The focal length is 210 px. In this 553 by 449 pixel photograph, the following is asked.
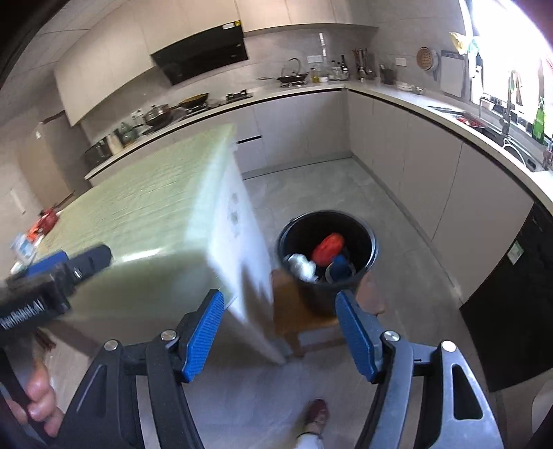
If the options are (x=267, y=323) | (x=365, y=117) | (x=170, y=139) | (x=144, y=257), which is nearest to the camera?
(x=144, y=257)

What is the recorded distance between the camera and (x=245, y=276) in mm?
578

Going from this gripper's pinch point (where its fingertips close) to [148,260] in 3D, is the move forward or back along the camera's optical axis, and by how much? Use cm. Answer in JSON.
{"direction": "forward", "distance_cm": 14.7}

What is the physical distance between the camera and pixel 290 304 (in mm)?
653

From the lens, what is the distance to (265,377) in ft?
2.745

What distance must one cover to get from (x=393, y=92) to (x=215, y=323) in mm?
1667

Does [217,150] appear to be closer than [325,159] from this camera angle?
Yes

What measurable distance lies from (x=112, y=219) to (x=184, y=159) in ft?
0.866

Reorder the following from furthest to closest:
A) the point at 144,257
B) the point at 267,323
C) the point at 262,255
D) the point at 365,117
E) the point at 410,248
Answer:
1. the point at 365,117
2. the point at 410,248
3. the point at 262,255
4. the point at 267,323
5. the point at 144,257

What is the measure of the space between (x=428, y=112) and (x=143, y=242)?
1.214 m

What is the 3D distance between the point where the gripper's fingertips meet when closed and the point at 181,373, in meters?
0.080

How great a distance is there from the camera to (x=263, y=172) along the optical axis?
2.033 m

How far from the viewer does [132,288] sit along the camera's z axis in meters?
0.289

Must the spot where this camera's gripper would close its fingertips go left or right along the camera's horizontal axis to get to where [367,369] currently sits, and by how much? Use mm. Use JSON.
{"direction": "right", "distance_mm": 33}

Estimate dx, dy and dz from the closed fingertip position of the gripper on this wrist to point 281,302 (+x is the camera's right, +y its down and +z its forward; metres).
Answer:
(0.009, 0.172, 0.536)

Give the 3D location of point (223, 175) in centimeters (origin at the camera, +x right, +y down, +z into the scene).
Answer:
(-13.0, -14.7, 47.7)

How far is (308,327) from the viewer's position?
23.22 inches

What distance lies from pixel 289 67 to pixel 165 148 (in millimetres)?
1720

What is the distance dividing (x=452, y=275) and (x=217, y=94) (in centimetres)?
255.6

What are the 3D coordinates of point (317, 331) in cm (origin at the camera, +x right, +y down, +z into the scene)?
(18.8, 45.2, 93.9)

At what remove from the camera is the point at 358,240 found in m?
0.519

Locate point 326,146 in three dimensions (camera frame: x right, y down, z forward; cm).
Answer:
(46.2, -89.0, 189.6)

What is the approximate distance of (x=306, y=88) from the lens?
1493mm

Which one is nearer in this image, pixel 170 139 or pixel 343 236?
pixel 343 236

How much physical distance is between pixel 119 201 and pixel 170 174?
7.10 inches

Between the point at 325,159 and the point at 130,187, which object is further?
the point at 325,159

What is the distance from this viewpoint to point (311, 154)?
1948 mm
